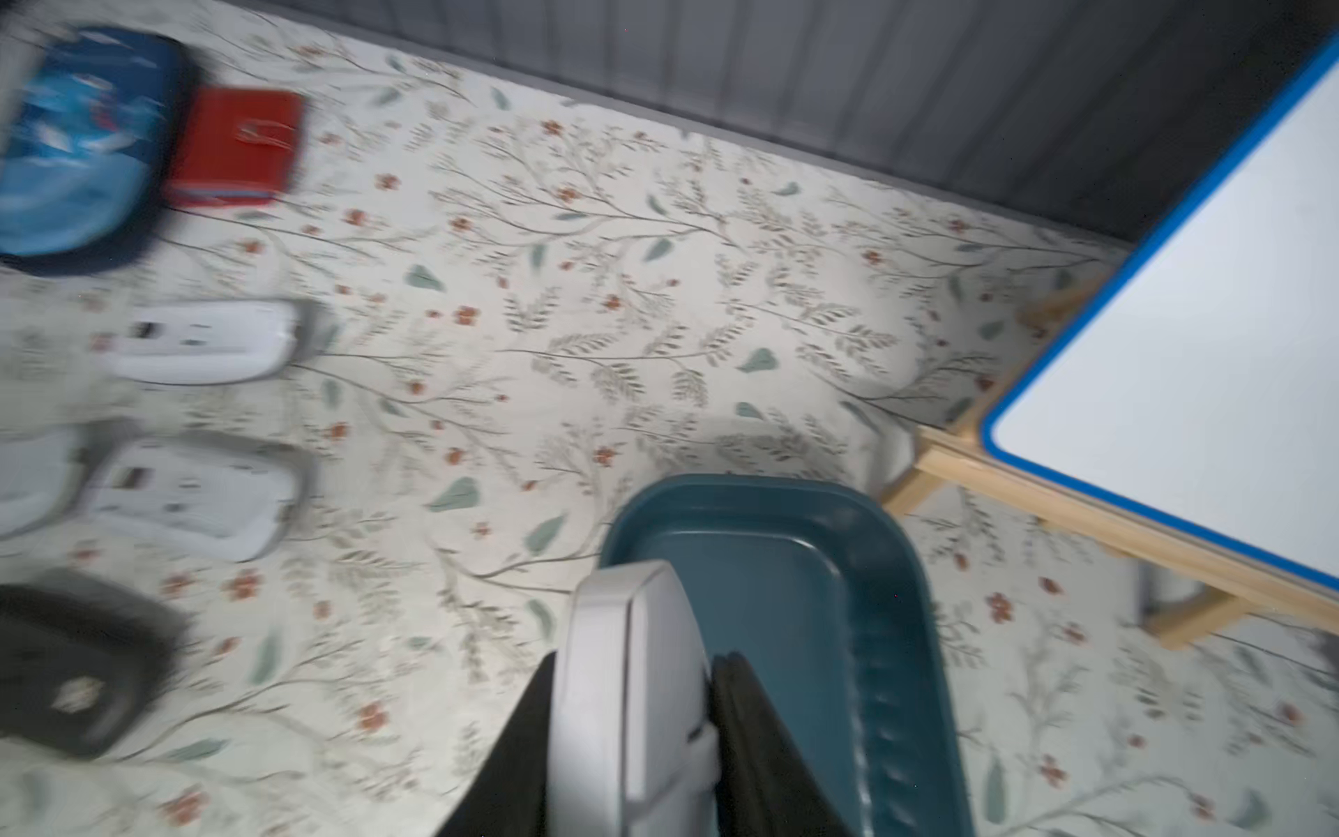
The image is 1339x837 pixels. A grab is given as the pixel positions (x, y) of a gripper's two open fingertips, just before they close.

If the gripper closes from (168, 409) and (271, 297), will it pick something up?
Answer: Yes

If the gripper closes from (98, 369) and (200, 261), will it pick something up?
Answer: No

